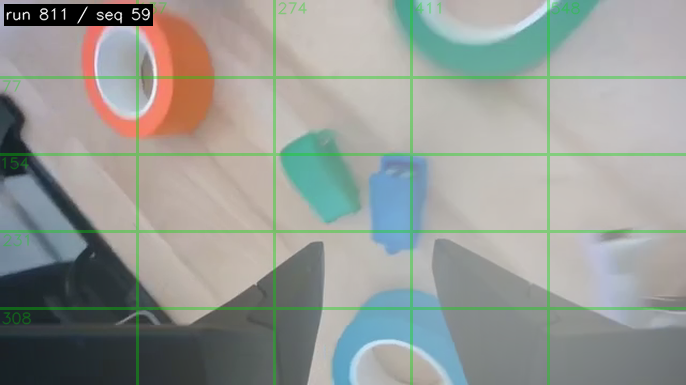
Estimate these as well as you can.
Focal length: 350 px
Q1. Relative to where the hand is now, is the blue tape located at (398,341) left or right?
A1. Right.

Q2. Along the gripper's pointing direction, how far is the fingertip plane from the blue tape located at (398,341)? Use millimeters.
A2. ~14 mm.

